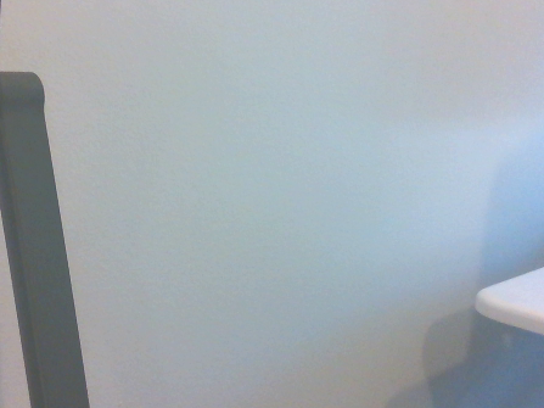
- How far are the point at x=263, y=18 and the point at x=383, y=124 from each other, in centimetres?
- 21.6 cm
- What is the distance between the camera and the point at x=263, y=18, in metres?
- 0.605 m
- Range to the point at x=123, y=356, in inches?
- 22.1 in
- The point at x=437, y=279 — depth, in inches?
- 36.4 in
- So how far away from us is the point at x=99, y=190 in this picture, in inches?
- 20.3 in
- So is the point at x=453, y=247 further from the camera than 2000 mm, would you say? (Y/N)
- N
